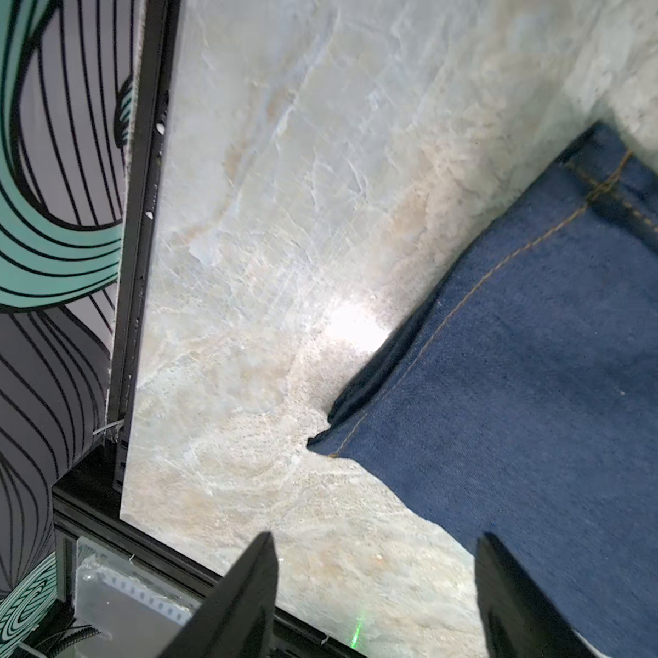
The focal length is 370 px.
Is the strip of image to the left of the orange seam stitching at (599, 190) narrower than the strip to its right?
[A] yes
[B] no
B
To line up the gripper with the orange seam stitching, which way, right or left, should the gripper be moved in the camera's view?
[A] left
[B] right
B
